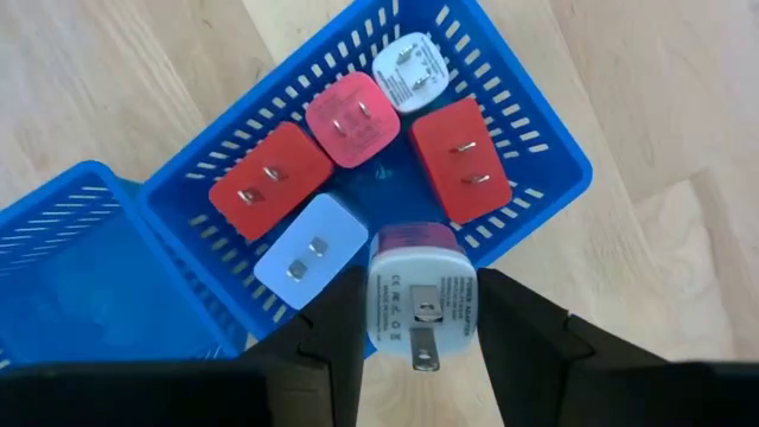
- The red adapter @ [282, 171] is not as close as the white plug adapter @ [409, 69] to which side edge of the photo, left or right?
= right
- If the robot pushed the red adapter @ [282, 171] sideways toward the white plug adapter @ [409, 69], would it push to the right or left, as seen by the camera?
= right
